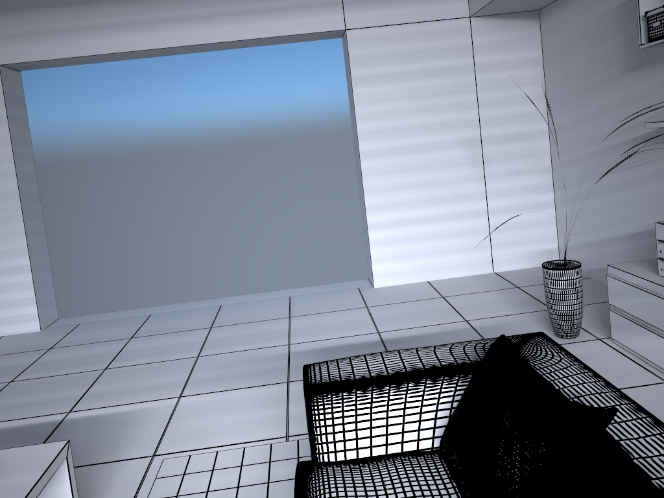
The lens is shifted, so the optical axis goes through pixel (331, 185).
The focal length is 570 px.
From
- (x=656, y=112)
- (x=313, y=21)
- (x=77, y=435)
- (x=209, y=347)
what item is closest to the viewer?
(x=77, y=435)

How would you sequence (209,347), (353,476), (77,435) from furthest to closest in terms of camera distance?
(209,347), (77,435), (353,476)

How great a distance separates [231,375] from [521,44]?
3557mm

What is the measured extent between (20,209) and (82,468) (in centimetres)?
284

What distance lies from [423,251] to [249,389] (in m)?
2.27

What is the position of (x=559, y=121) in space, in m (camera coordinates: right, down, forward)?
(1.90, -0.53, 4.76)

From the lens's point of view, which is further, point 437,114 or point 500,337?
point 437,114

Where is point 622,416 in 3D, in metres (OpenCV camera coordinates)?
(0.73, 0.58, 1.44)

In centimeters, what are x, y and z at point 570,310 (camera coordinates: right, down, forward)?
(137, 72, 329)

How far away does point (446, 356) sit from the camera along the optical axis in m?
1.92

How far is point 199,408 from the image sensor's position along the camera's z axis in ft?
9.83

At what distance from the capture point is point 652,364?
114 inches

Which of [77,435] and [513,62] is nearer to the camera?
[77,435]

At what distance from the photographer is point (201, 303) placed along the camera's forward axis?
5115 millimetres

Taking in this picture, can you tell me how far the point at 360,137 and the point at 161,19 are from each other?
6.26 feet

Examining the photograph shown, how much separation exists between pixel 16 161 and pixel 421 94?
342cm

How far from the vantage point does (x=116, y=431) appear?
285 cm

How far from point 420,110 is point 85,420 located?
11.0 feet

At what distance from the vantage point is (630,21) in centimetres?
364

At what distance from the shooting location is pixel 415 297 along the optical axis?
14.9 feet

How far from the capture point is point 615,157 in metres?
4.00

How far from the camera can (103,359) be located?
3.93 m

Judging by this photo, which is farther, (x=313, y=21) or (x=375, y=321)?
(x=313, y=21)
